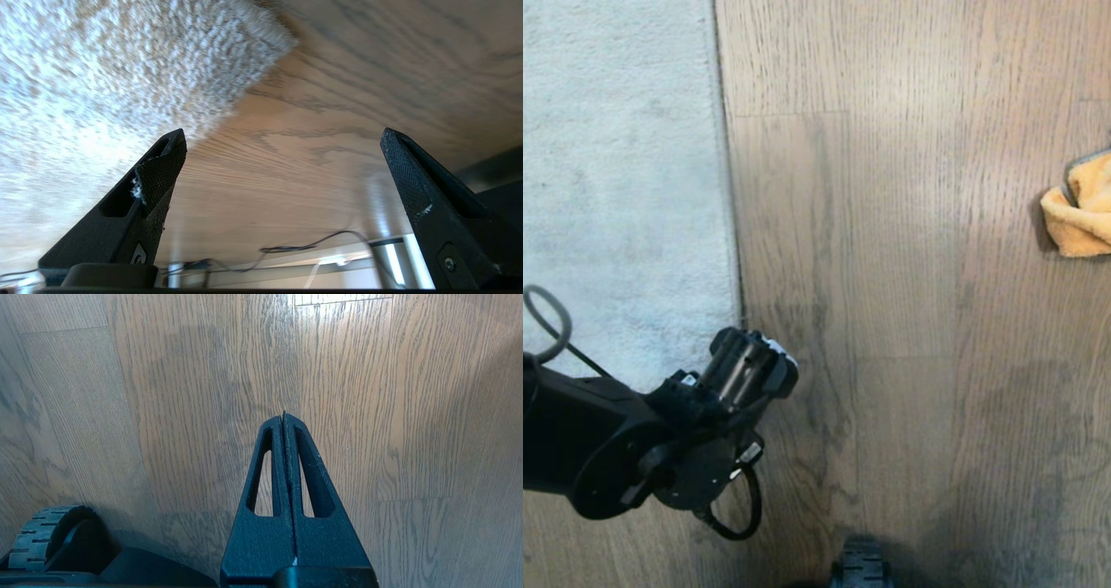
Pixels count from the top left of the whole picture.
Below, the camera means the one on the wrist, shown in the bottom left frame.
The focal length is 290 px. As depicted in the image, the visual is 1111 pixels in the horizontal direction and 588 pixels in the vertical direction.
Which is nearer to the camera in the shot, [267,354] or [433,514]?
[267,354]

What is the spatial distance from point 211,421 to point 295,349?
0.160 metres

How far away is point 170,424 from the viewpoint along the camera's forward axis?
432 millimetres

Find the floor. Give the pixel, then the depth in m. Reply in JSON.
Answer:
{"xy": [419, 409], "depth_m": 0.428}

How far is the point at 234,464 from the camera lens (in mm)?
459

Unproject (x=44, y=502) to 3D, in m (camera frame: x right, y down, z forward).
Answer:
(-0.373, 0.107, 0.486)

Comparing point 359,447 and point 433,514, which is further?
point 433,514

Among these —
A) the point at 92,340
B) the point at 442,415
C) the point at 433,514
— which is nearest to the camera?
the point at 92,340

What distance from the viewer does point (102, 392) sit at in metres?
0.413

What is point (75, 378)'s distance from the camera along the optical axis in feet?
1.329

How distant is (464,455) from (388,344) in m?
0.222

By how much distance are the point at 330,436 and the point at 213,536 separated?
0.267m

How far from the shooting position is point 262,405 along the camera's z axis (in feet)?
1.386

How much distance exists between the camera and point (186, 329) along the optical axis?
0.381 metres

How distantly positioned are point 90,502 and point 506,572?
0.763 metres

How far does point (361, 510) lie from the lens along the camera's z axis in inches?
19.37

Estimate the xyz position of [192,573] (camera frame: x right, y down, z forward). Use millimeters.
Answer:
(-126, 237, 516)

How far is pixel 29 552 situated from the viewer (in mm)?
374
